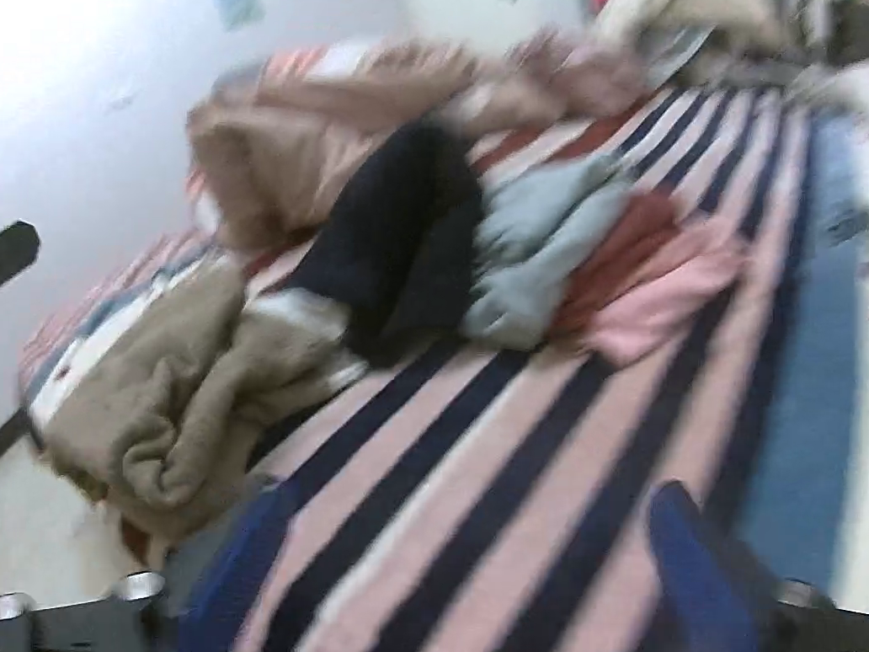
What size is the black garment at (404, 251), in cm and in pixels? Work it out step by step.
Physical size: about 21.5 cm
Edge pixels: (348, 345), (464, 153)
Apparent size = sqrt((464 - 348)^2 + (345 - 153)^2) = 224 px
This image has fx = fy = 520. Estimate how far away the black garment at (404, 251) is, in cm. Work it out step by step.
Distance from the camera = focal length * physical size / apparent size = 520 * 21.5 / 224 = 49.9 cm
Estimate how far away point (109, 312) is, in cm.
81.1
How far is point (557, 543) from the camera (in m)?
0.284
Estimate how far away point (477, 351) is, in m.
0.459
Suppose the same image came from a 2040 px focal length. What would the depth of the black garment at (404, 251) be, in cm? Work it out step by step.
Distance from the camera = focal length * physical size / apparent size = 2040 * 21.5 / 224 = 195.8 cm
